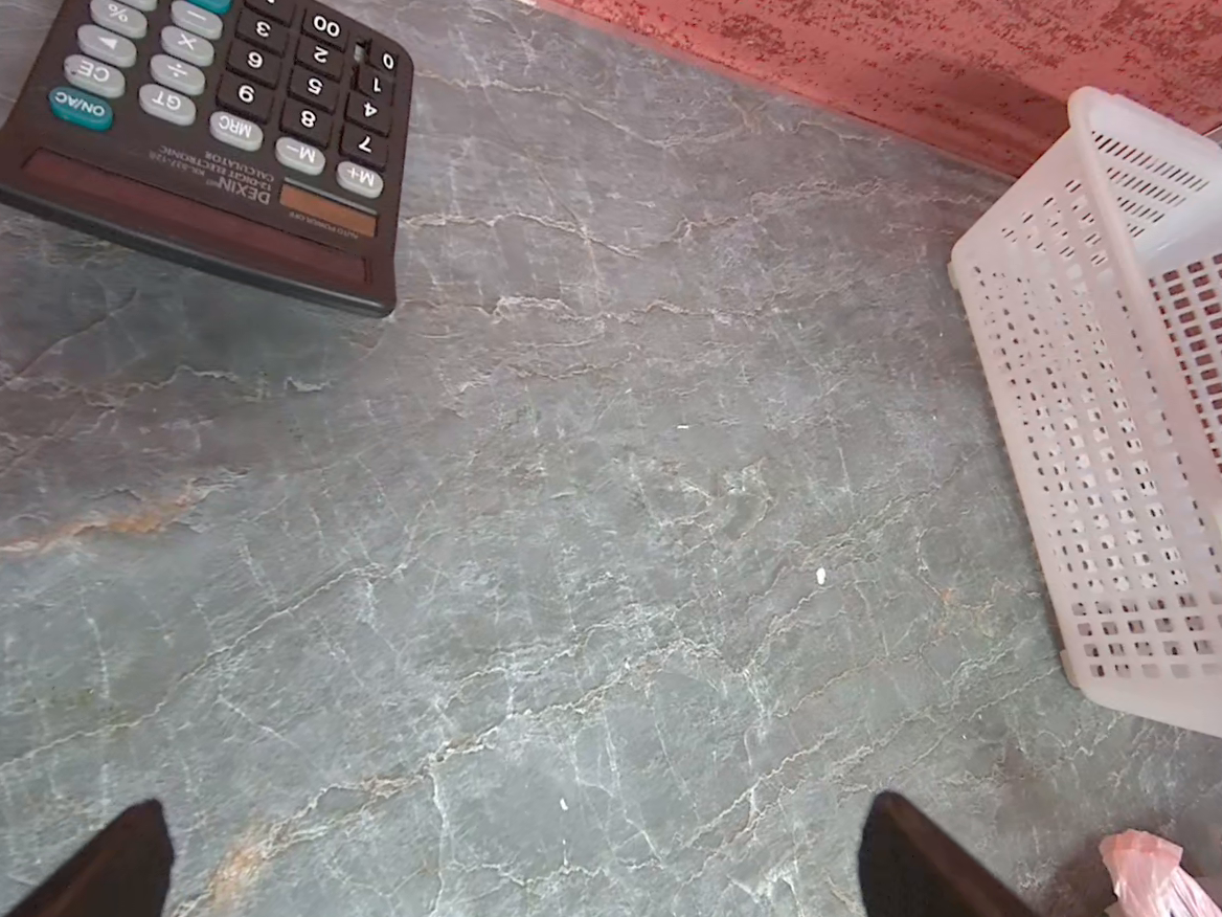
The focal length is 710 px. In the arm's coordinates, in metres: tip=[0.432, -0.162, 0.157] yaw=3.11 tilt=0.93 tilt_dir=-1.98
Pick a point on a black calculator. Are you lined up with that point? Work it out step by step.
Black calculator: pixel (204, 132)
Spot straight below the gripper: (292, 782)
Error right in the picture ≈ -0.055 m
Error up in the picture ≈ 0.188 m
Picture right, in the arm's axes = (cos(yaw), sin(yaw)) = (cos(3.11), sin(3.11)) = (-1.000, 0.032)
Picture up, in the arm's axes = (-sin(yaw), cos(yaw)) = (-0.032, -1.000)
Move = error right × picture right + error up × picture up = -0.055 × (-1.000, 0.032) + 0.188 × (-0.032, -1.000) = (0.049, -0.190) m
New position = tip + move = (0.432, -0.162) + (0.049, -0.190) = (0.481, -0.352) m
Length of the move = √(0.049² + (-0.190)²) = 0.196 m
Lined up (within 0.02 m)? 0.196 ≥ 0.02, so no
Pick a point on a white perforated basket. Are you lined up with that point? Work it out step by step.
White perforated basket: pixel (1216, 507)
Spot straight below the gripper: (292, 782)
Error right in the picture ≈ 0.381 m
Error up in the picture ≈ 0.100 m
Picture right, in the arm's axes = (cos(yaw), sin(yaw)) = (cos(3.11), sin(3.11)) = (-1.000, 0.032)
Picture up, in the arm's axes = (-sin(yaw), cos(yaw)) = (-0.032, -1.000)
Move = error right × picture right + error up × picture up = 0.381 × (-1.000, 0.032) + 0.100 × (-0.032, -1.000) = (-0.384, -0.088) m
New position = tip + move = (0.432, -0.162) + (-0.384, -0.088) = (0.048, -0.250) m
Length of the move = √((-0.384)² + (-0.088)²) = 0.394 m
Lined up (within 0.02 m)? 0.394 ≥ 0.02, so no
